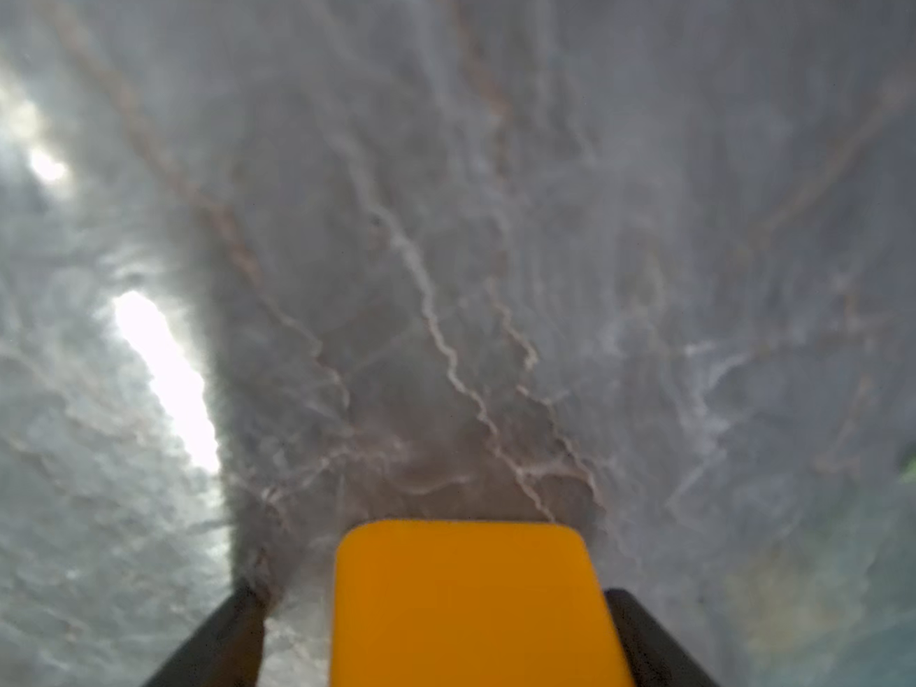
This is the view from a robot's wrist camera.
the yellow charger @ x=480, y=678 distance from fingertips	3 centimetres.
